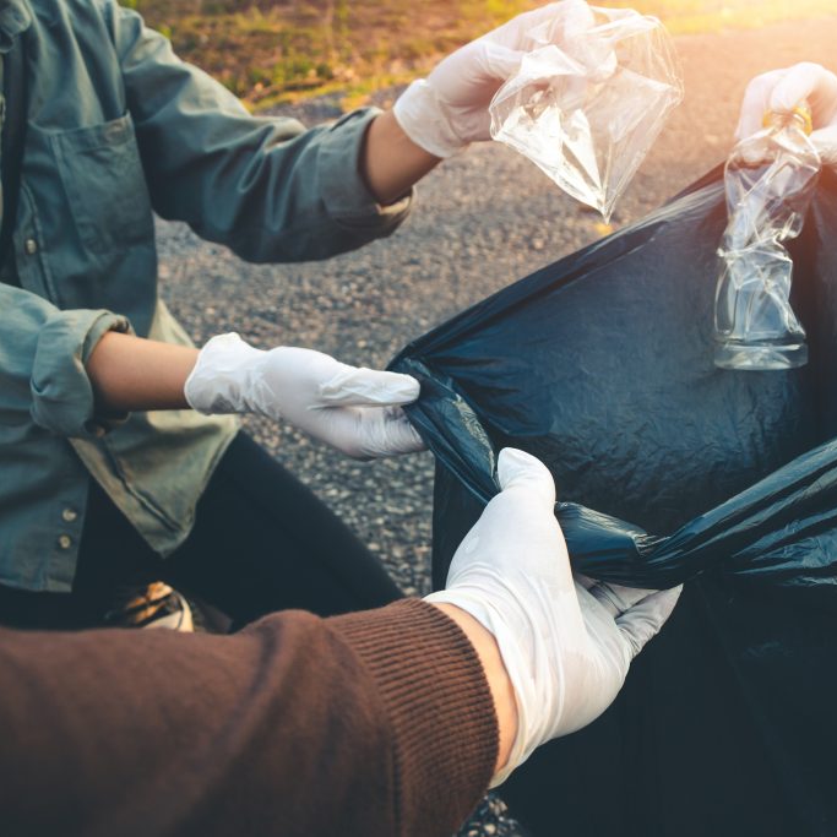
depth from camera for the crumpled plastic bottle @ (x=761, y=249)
72.0 centimetres

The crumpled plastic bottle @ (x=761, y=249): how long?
18.2 centimetres

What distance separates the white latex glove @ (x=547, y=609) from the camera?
57.0 centimetres

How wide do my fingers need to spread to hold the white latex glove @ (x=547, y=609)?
11.2 centimetres

